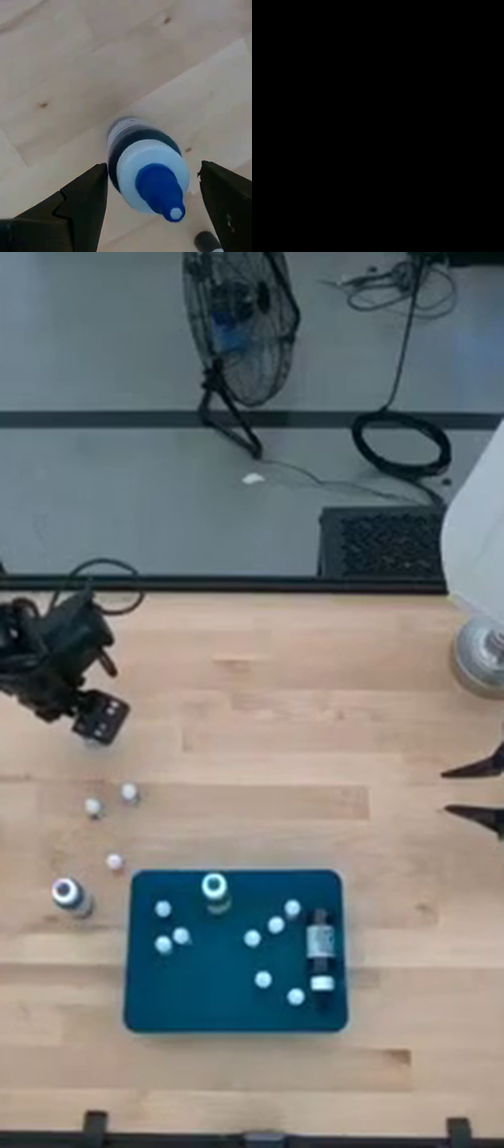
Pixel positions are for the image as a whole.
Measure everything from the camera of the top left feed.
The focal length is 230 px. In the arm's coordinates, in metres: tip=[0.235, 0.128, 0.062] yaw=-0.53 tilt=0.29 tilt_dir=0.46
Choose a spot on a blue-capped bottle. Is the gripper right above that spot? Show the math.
Blue-capped bottle: at (147, 171)
Spot straight below the gripper: (152, 167)
Gap right in the picture ≈ -0.007 m
Gap up in the picture ≈ 0.005 m
Picture right, in the arm's axes = (cos(yaw), sin(yaw)) = (cos(-0.53), sin(-0.53)) = (0.863, -0.506)
Picture up, in the arm's axes = (-sin(yaw), cos(yaw)) = (0.506, 0.863)
Move = gap right × picture right + gap up × picture up = -0.007 × (0.863, -0.506) + 0.005 × (0.506, 0.863) = (-0.004, 0.008) m
New position = tip + move = (0.235, 0.128) + (-0.004, 0.008) = (0.231, 0.136) m
Distance to move = √((-0.004)² + 0.008²) = 0.009 m
Lined up (within 0.02 m)? 0.009 < 0.02, so yes
